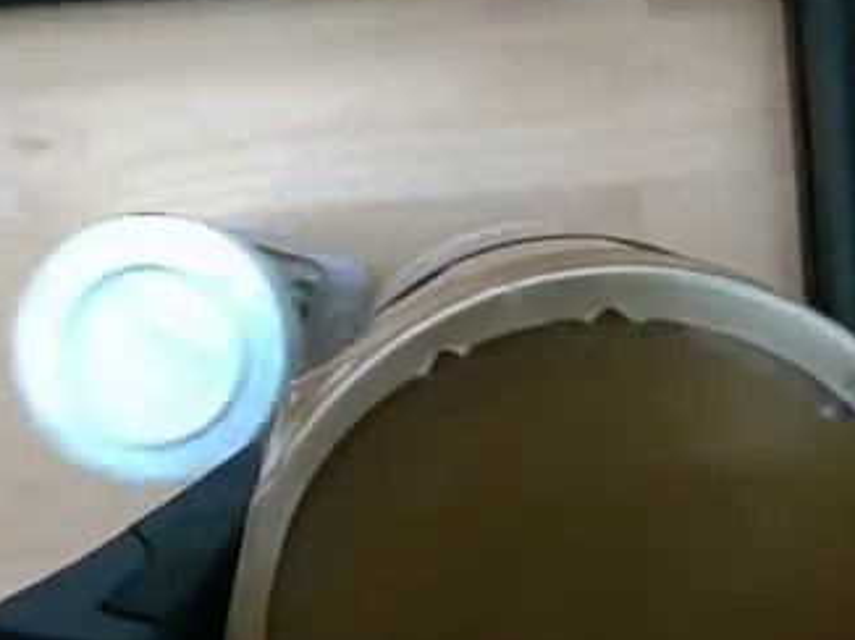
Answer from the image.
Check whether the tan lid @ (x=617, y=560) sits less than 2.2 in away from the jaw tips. Yes
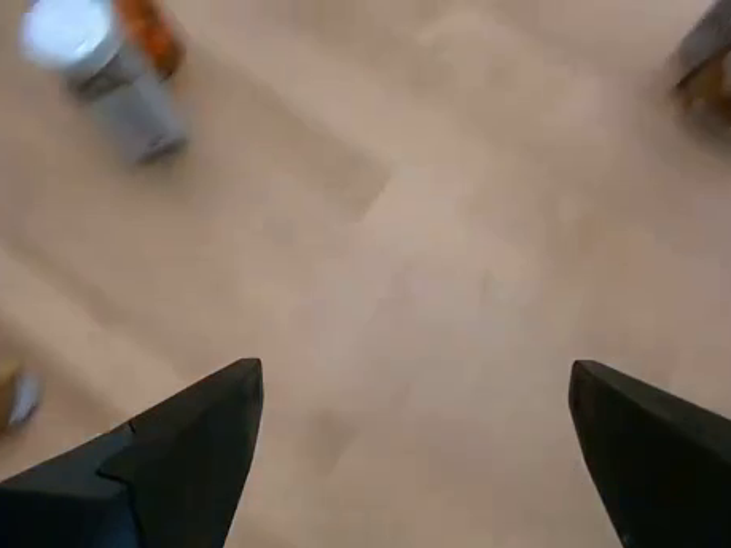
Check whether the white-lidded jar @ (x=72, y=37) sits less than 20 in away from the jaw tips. Yes
